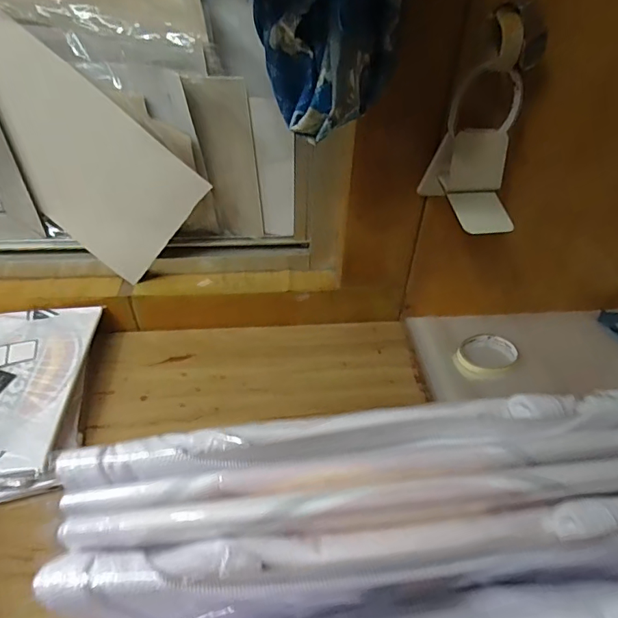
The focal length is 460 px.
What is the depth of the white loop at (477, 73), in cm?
48.1
